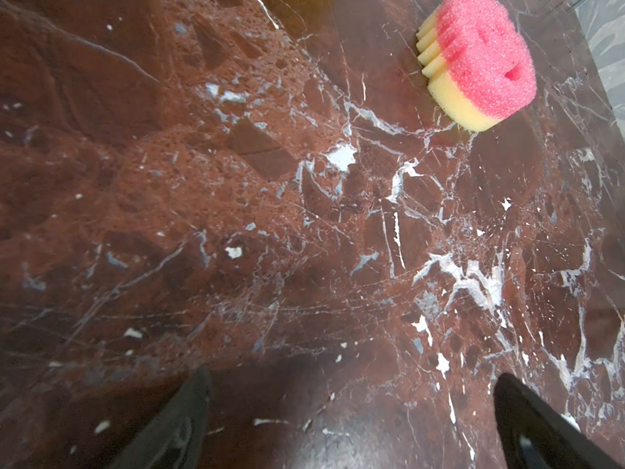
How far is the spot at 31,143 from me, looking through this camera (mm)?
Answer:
I'd estimate 112 millimetres.
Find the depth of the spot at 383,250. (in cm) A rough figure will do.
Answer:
16 centimetres from the camera.
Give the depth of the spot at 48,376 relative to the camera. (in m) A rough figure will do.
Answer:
Roughly 0.10 metres.
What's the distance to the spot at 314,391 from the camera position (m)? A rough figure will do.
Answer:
Roughly 0.13 metres.
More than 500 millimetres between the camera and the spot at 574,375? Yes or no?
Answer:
no
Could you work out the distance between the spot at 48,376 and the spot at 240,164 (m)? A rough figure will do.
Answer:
0.09 metres
